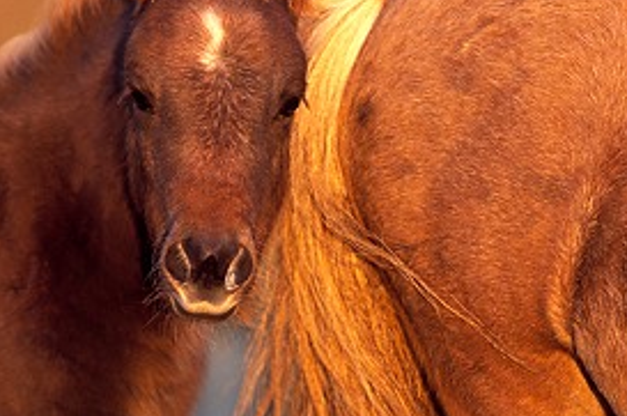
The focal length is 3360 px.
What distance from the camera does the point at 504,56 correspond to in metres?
6.90

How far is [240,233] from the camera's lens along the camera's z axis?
25.4 feet

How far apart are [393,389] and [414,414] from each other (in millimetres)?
77

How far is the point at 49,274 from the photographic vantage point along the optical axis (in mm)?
9095

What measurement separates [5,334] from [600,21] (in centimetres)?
276

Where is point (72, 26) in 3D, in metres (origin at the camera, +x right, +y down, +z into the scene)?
(-0.69, -0.52, 9.61)

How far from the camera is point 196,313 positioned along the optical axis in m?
7.67

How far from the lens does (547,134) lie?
22.1 ft

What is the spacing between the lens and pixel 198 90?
8.03 metres

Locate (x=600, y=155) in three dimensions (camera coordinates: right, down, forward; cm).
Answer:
(56, -10, 664)

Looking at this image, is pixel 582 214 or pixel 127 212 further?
pixel 127 212

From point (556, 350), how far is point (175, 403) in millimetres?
2492

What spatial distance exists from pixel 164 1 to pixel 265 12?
0.30 metres

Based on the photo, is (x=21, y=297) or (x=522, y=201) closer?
(x=522, y=201)

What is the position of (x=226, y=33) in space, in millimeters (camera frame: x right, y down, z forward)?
(-210, -421, 8098)

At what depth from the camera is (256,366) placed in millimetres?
8090

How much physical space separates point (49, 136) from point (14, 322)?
0.68 metres

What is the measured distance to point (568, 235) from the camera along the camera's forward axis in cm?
670

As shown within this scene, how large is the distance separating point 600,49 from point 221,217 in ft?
4.55

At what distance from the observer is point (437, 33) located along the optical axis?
23.5 ft

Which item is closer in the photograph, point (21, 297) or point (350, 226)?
point (350, 226)
